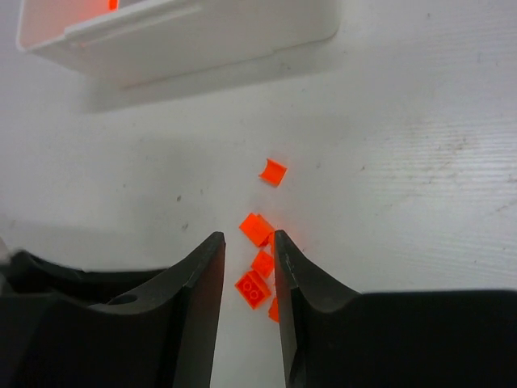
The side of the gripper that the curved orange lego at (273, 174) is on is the right.
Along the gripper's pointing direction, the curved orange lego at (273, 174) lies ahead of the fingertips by 94 millimeters.
